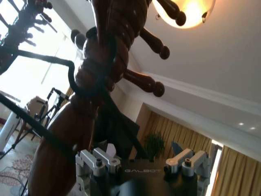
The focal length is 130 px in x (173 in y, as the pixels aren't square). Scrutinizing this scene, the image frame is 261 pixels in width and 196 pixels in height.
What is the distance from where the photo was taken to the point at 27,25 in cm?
83.7

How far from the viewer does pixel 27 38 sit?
838 millimetres
